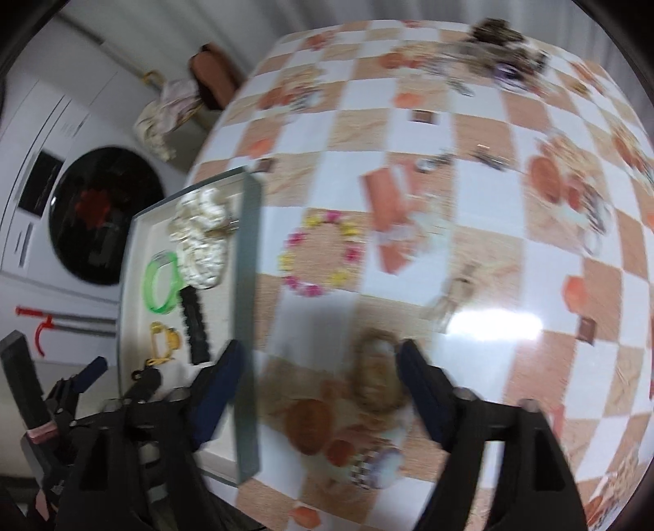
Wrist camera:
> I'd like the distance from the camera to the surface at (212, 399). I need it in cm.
8.1 cm
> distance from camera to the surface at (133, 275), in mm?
279 mm
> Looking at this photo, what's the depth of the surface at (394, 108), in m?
0.214 m
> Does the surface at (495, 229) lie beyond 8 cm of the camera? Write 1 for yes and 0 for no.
1
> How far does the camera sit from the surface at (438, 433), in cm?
6.5 cm
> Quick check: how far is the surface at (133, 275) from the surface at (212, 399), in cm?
29.8 cm
